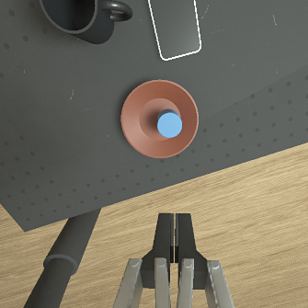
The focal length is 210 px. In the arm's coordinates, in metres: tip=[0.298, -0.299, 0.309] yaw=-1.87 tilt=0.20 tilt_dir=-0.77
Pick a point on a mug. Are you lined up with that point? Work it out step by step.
Mug: pixel (82, 15)
Where the gripper would land: (162, 132)
Offset right in the image ≈ -0.126 m
Offset up in the image ≈ 0.183 m
Image right, in the arm's axes = (cos(yaw), sin(yaw)) = (cos(-1.87), sin(-1.87)) = (-0.295, -0.956)
Image up, in the arm's axes = (-sin(yaw), cos(yaw)) = (0.956, -0.295)
Move = offset right × image right + offset up × image up = -0.126 × (-0.295, -0.956) + 0.183 × (0.956, -0.295) = (0.212, 0.066) m
Goal = tip + move = (0.298, -0.299) + (0.212, 0.066) = (0.510, -0.233) m
Distance to move = √(0.212² + 0.066²) = 0.222 m
Lined up (within 0.02 m)? 0.222 ≥ 0.02, so no
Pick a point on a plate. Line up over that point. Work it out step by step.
Plate: pixel (147, 113)
Where the gripper would land: (162, 132)
Offset right in the image ≈ -0.028 m
Offset up in the image ≈ 0.027 m
Image right, in the arm's axes = (cos(yaw), sin(yaw)) = (cos(-1.87), sin(-1.87)) = (-0.295, -0.956)
Image up, in the arm's axes = (-sin(yaw), cos(yaw)) = (0.956, -0.295)
Move = offset right × image right + offset up × image up = -0.028 × (-0.295, -0.956) + 0.027 × (0.956, -0.295) = (0.034, 0.019) m
Goal = tip + move = (0.298, -0.299) + (0.034, 0.019) = (0.332, -0.280) m
Distance to move = √(0.034² + 0.019²) = 0.039 m
Lined up already (within 0.02 m)? 0.039 ≥ 0.02, so no
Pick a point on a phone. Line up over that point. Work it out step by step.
Phone: pixel (175, 27)
Where the gripper would land: (162, 132)
Offset right in the image ≈ 0.028 m
Offset up in the image ≈ 0.169 m
Image right, in the arm's axes = (cos(yaw), sin(yaw)) = (cos(-1.87), sin(-1.87)) = (-0.295, -0.956)
Image up, in the arm's axes = (-sin(yaw), cos(yaw)) = (0.956, -0.295)
Move = offset right × image right + offset up × image up = 0.028 × (-0.295, -0.956) + 0.169 × (0.956, -0.295) = (0.153, -0.077) m
Goal = tip + move = (0.298, -0.299) + (0.153, -0.077) = (0.451, -0.376) m
Distance to move = √(0.153² + (-0.077)²) = 0.171 m
Lined up already (within 0.02 m)? 0.171 ≥ 0.02, so no
